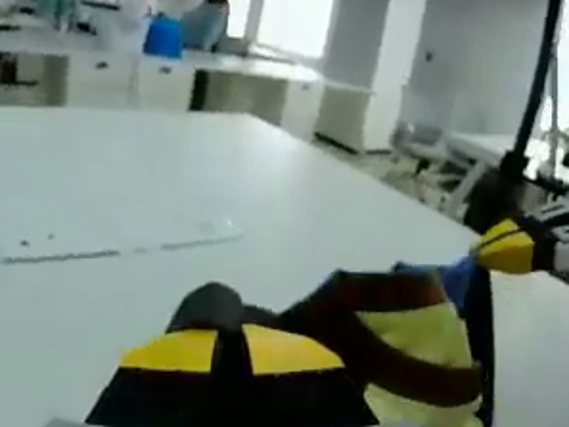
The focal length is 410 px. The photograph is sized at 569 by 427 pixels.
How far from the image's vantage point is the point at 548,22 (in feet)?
2.244

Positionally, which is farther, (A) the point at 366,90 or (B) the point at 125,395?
(A) the point at 366,90

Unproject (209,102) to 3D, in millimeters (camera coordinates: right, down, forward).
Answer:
(-684, -1025, 3627)

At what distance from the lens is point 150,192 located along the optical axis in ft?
1.836

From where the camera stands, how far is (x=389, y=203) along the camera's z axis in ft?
2.516

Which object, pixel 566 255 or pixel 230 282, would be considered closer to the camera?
pixel 566 255

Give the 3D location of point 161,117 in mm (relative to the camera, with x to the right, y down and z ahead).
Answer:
(-299, -232, 946)

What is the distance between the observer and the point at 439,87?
4720 millimetres

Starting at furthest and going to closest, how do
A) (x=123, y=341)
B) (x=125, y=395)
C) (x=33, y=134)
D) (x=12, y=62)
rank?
(x=12, y=62) > (x=33, y=134) > (x=123, y=341) > (x=125, y=395)

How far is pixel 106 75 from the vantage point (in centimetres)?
201.8

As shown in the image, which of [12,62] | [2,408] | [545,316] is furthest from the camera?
[12,62]

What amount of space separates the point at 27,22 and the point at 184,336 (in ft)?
18.266

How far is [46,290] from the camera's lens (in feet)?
1.040

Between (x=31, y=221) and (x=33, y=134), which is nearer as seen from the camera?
(x=31, y=221)

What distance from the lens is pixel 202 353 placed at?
10.1 cm

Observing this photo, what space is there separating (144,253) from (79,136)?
1.323ft

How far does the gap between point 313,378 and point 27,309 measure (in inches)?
11.81

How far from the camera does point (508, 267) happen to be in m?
0.268

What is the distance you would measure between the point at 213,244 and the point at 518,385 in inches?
15.12

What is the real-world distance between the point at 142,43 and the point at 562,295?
2.436 metres

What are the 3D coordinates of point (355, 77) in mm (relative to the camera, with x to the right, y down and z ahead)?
(796, -1445, 4207)

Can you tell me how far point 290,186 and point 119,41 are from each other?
1937 mm

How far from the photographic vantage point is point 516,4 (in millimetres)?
3848
